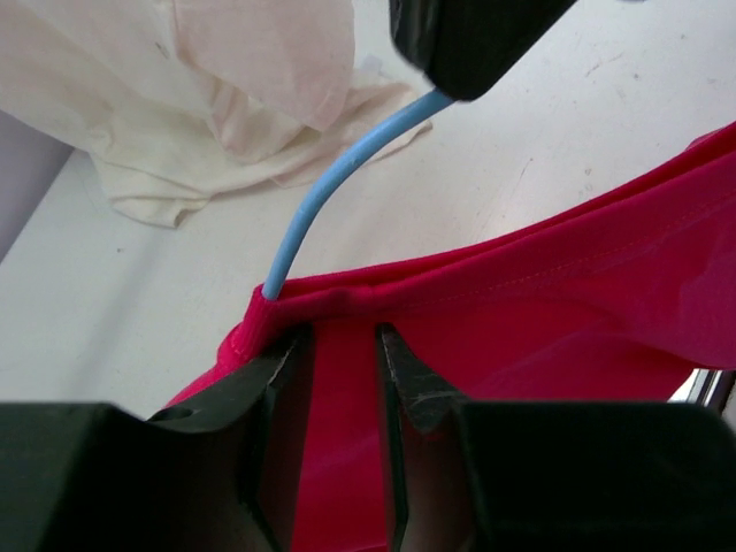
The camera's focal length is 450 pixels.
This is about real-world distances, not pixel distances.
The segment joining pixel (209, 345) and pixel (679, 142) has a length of 45.8 centimeters.
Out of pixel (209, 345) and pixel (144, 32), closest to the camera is pixel (144, 32).
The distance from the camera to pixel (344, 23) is 35.8 centimeters.
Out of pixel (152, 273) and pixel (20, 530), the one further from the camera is pixel (152, 273).
